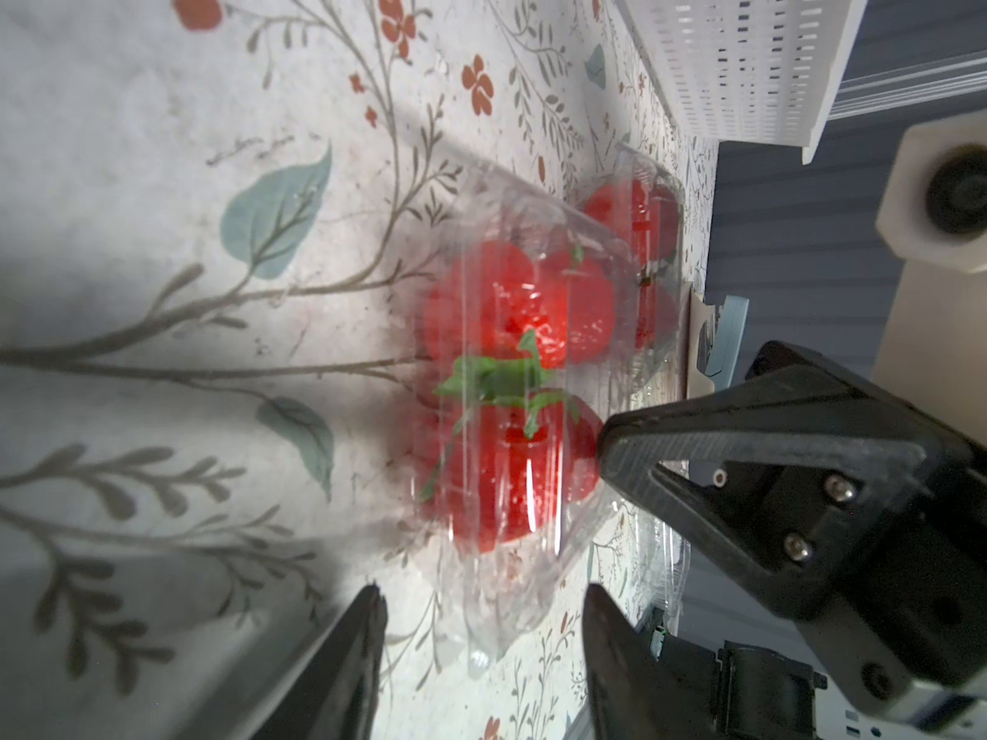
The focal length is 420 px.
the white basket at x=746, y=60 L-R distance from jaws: 159 mm right.
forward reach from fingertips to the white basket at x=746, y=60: 237 mm.
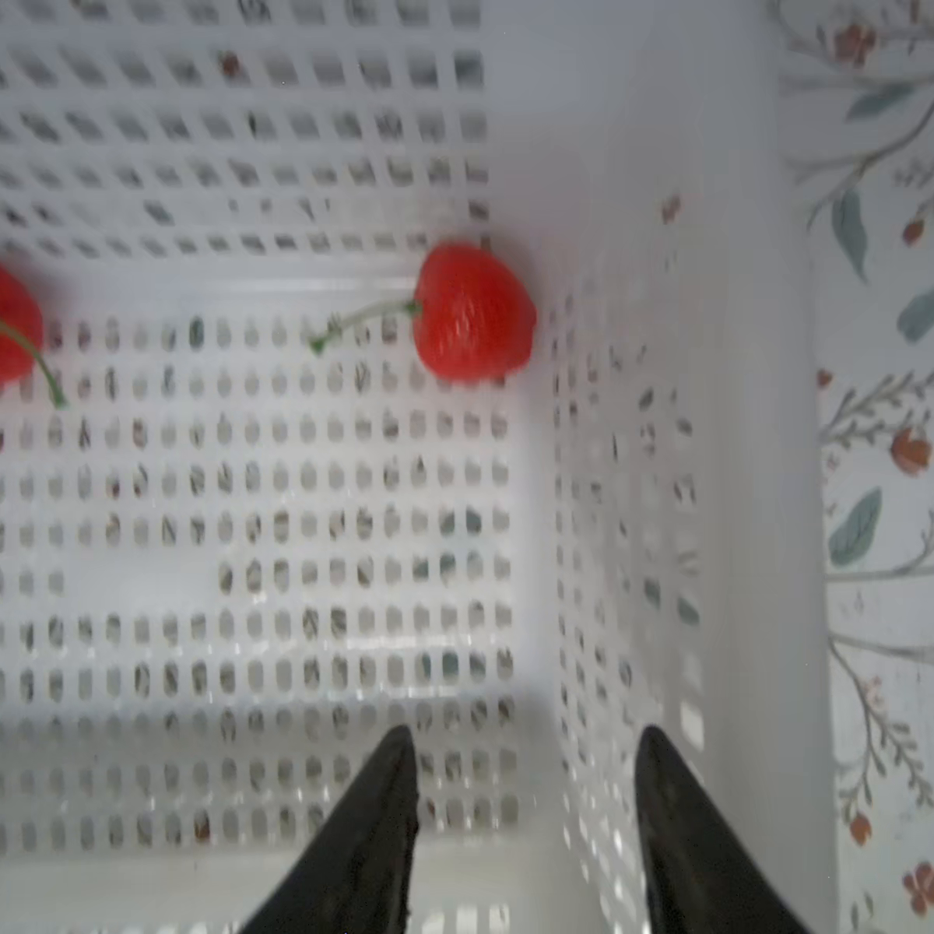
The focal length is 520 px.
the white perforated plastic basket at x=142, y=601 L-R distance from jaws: 136 mm left.
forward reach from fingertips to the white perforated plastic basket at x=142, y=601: 78 mm.
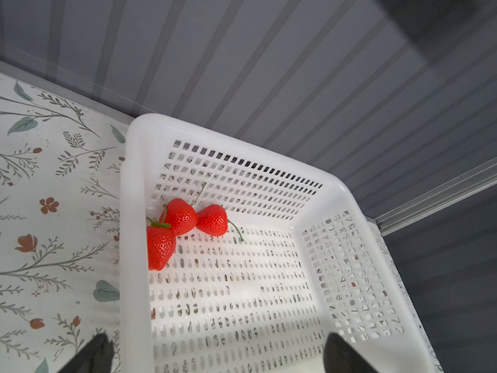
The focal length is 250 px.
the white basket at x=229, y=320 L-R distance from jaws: 17 mm right.
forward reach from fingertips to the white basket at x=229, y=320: 139 mm.
